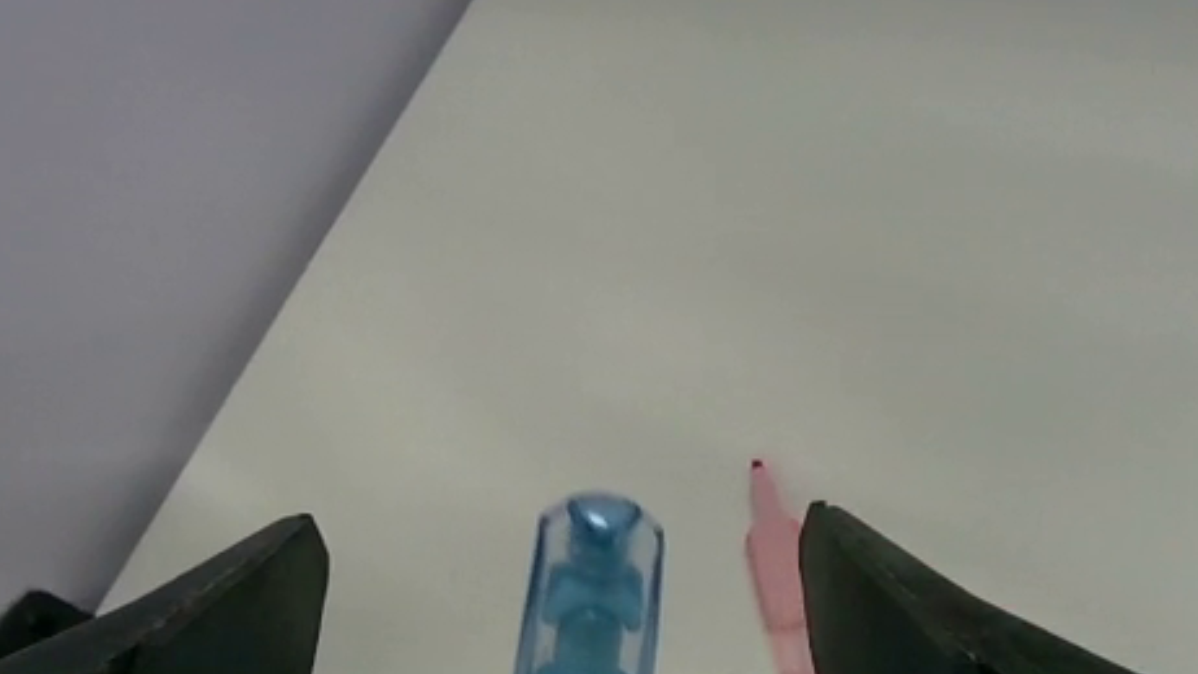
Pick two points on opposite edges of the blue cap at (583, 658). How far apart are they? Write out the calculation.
Real span ≈ 2.5 cm
Edge pixels: (519, 651), (653, 666)
Span in pixels = √((653 - 519)² + (666 - 651)²) = 135 px
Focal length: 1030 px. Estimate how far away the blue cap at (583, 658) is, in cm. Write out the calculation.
Depth = focal length · real span / span in pixels = 1030 · 2.5 / 135 = 19.1 cm
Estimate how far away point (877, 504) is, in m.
0.433
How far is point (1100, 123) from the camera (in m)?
0.453
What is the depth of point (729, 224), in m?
0.537
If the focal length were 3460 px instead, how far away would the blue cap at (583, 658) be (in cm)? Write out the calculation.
Depth = focal length · real span / span in pixels = 3460 · 2.5 / 135 = 64.1 cm
